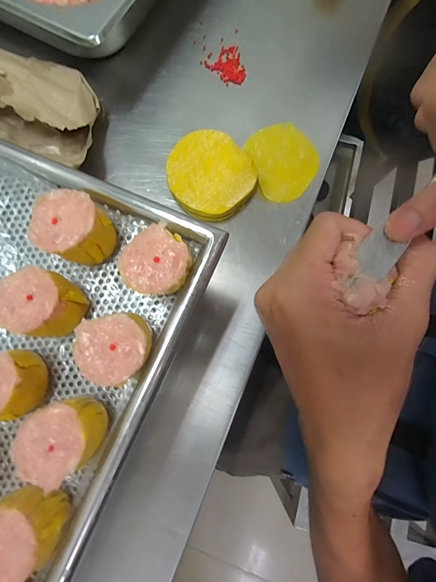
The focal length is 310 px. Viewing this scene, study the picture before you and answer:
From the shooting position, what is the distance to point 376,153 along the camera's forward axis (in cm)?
64.1

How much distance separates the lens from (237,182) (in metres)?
0.27

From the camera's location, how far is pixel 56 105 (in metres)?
0.25

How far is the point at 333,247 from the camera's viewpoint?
0.501ft

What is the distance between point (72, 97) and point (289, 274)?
0.25 m

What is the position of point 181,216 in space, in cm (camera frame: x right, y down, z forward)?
(-2.1, -4.3, 17.5)

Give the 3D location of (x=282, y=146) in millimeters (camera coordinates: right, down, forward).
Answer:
(62, -138, 293)

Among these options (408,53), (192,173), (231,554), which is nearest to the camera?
(192,173)

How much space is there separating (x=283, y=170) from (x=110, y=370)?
235 millimetres

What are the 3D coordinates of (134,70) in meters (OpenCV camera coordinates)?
(-0.091, -0.241, 0.335)

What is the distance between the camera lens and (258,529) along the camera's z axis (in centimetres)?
105.3

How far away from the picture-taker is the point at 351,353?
0.15 metres

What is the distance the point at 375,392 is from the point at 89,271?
0.573 feet

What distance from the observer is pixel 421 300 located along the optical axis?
152 millimetres

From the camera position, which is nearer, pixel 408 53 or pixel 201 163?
pixel 201 163

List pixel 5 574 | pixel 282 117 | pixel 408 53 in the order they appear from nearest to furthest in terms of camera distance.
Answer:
pixel 5 574 → pixel 408 53 → pixel 282 117

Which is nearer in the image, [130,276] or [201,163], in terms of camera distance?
[130,276]

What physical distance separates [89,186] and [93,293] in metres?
0.06

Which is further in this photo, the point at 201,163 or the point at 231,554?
the point at 231,554

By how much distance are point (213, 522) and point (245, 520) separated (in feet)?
0.37

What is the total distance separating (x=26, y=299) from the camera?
158 millimetres

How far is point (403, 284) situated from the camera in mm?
155

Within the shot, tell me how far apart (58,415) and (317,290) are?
0.14 metres
